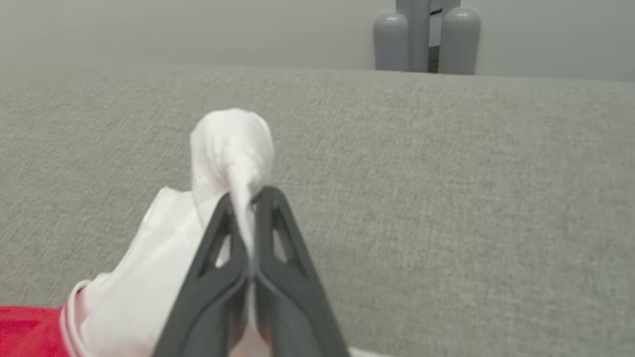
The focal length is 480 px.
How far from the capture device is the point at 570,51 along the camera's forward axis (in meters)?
0.546

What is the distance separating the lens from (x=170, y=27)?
0.633m

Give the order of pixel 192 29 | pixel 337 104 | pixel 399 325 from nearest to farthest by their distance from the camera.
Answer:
pixel 399 325
pixel 337 104
pixel 192 29

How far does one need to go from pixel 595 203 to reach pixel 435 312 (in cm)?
8.5

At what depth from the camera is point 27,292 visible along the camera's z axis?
20.4 centimetres

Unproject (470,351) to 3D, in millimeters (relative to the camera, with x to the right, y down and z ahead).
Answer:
(49, 57, 175)

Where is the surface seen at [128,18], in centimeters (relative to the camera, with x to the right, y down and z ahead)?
(-27.0, -22.8, 63.6)

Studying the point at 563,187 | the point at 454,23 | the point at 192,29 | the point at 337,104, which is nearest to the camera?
the point at 563,187

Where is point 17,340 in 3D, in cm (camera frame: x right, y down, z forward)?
(-11.4, 6.3, 17.5)

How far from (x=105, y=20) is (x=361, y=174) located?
0.580m

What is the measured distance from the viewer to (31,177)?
25.5 cm

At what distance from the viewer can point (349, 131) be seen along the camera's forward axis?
254 millimetres

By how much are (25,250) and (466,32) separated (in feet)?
1.606

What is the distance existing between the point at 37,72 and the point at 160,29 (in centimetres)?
31.5

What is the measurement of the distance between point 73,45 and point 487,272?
0.728 meters

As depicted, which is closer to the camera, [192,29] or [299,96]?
[299,96]

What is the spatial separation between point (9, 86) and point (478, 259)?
0.350 metres

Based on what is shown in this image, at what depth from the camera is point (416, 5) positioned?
0.537 metres

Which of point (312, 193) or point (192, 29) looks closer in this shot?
point (312, 193)

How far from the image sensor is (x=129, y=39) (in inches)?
26.33

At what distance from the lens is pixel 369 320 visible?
0.601 ft

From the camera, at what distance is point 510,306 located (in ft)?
0.604

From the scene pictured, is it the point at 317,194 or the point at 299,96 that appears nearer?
the point at 317,194
